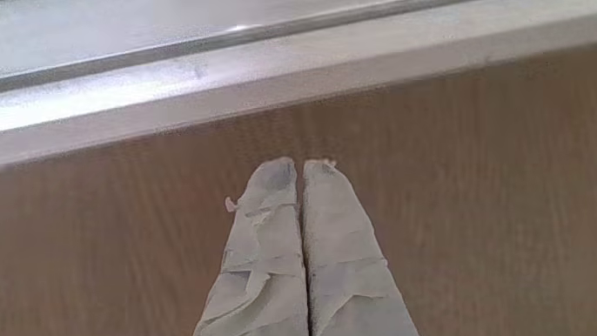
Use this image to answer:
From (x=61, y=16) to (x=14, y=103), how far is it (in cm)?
4.5

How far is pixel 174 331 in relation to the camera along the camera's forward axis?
1.076 feet

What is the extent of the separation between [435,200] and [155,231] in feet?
0.547

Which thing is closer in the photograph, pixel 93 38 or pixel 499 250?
pixel 93 38

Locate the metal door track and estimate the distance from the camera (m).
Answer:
[202, 59], 0.261 m

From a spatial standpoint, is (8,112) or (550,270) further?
(550,270)

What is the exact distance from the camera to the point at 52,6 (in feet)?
0.817

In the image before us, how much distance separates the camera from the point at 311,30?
0.877 ft

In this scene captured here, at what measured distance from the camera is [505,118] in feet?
1.149

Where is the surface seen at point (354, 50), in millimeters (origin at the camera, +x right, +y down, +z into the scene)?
(25, -54, 272)

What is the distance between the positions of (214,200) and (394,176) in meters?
0.107

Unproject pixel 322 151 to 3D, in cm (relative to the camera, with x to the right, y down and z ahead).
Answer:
(1.3, -0.9, 33.5)

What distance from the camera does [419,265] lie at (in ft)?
1.144

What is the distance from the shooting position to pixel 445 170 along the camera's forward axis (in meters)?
0.347

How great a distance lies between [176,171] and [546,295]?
0.238 meters

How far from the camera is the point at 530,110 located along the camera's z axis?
0.352m

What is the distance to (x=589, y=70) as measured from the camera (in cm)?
35.7
